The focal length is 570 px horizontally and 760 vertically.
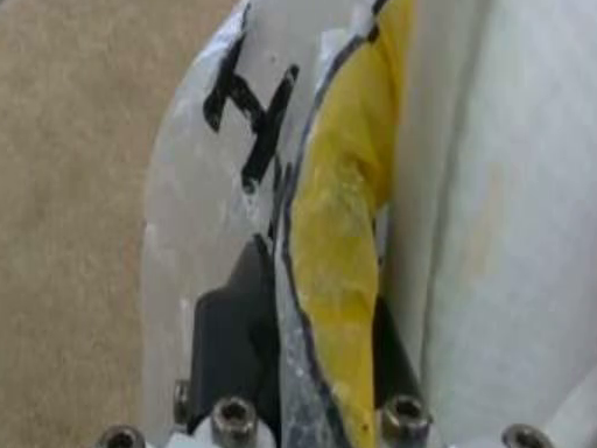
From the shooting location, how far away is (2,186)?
0.535m

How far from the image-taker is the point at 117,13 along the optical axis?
73.3 cm

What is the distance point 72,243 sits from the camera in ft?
1.747

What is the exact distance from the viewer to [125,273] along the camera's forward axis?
1.765 ft

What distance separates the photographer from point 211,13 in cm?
80.5

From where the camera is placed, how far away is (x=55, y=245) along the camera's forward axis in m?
0.524

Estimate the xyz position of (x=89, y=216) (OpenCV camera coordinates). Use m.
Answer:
(-0.210, -0.006, 0.556)

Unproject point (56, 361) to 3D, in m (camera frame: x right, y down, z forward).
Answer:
(-0.208, 0.088, 0.468)

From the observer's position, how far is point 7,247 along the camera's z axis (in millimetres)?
503

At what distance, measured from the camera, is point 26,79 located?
61.6 centimetres

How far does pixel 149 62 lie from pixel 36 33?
0.135 meters

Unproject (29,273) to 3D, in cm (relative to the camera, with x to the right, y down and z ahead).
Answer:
(-24.7, 3.3, 50.0)

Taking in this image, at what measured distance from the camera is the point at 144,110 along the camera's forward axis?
2.162ft
